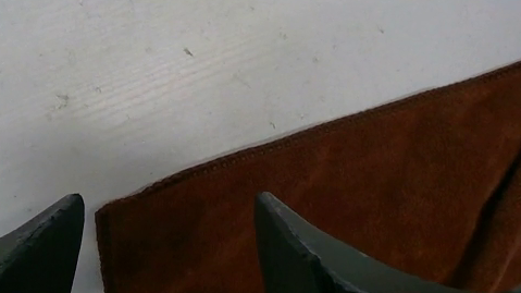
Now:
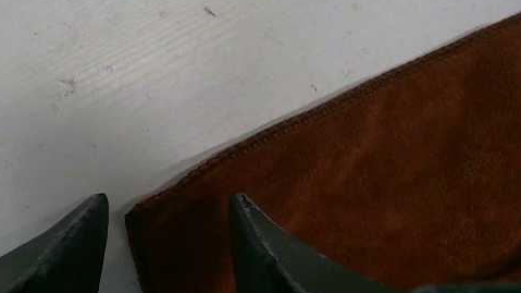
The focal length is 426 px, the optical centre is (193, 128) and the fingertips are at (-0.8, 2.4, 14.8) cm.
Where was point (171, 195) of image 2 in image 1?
[136, 200]
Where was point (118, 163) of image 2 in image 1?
[95, 169]
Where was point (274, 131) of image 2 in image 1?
[233, 157]
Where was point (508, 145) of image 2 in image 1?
[439, 193]
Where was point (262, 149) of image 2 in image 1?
[221, 172]
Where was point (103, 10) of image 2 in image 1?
[99, 42]
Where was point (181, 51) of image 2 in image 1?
[160, 82]
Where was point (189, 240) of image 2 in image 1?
[148, 241]
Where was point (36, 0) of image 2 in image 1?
[45, 28]
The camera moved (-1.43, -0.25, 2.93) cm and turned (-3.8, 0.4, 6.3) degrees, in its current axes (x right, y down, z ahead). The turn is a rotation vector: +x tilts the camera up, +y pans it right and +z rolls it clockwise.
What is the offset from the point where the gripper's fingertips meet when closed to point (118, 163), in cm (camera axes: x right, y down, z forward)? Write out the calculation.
Match in image 1: (95, 169)
Lens distortion: small
Corrected for the turn = (95, 169) rotated by (3.8, -0.4, -6.3) degrees = (96, 151)
Parallax in x = 96 − 118 = -22 px
Pixels from centre = 96 − 193 = -97 px
Depth = (focal length × move right − pixels from centre × move ahead) ÷ parallax = (426 × (-1.43) − (-97) × 2.93) ÷ (-22) = (-609.18 − (-284.21)) ÷ (-22) = -324.97 ÷ (-22) = 14.8 cm
Right of the camera = (x − centre x) × depth ÷ focal length = (118 − 193) × 14.8 ÷ 426 = -2.6 cm
Down from the camera = (y − centre y) × depth ÷ focal length = (163 − 128) × 14.8 ÷ 426 = 1.2 cm
Offset = (right, down, depth) − fingertips = (-2.6, 1.2, 14.8) − (-0.8, 2.4, 14.8) = (-1.8, -1.2, 0.0) cm
Would the fingertips close on that exact spot? maybe
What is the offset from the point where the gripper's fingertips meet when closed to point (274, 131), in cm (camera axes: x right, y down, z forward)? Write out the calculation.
Match in image 1: (233, 157)
Lens distortion: small
Corrected for the turn = (233, 157) rotated by (3.8, -0.4, -6.3) degrees = (231, 124)
Parallax in x = 231 − 274 = -43 px
Pixels from centre = 231 − 193 = 38 px
Depth = (focal length × move right − pixels from centre × move ahead) ÷ parallax = (426 × (-1.43) − 38 × 2.93) ÷ (-43) = (-609.18 − 111.34) ÷ (-43) = -720.52 ÷ (-43) = 16.8 cm
Right of the camera = (x − centre x) × depth ÷ focal length = (274 − 193) × 16.8 ÷ 426 = 3.2 cm
Down from the camera = (y − centre y) × depth ÷ focal length = (131 − 128) × 16.8 ÷ 426 = 0.1 cm
Offset = (right, down, depth) − fingertips = (3.2, 0.1, 16.8) − (-0.8, 2.4, 14.8) = (4.0, -2.3, 2.0) cm
Would the fingertips close on that exact spot? no
